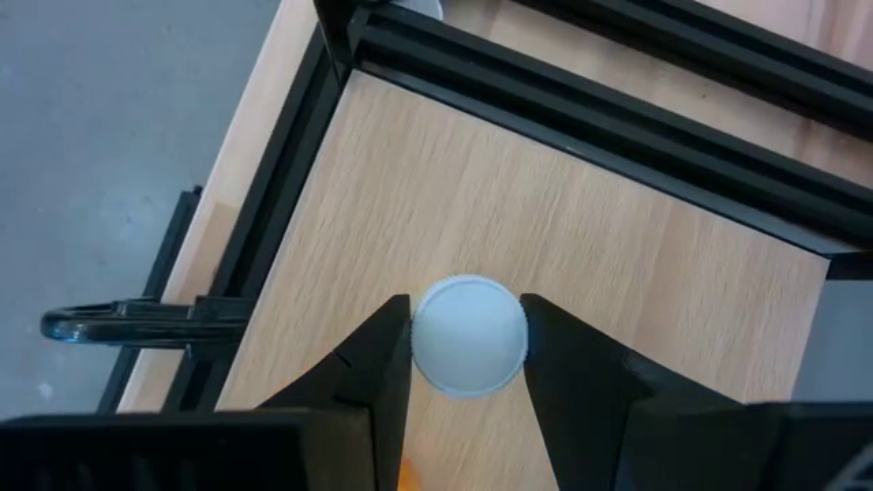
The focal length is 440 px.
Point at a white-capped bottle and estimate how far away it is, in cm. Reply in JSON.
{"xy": [468, 336], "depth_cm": 9.3}
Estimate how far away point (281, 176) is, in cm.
18.5
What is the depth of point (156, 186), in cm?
102.2
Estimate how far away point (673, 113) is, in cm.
20.2
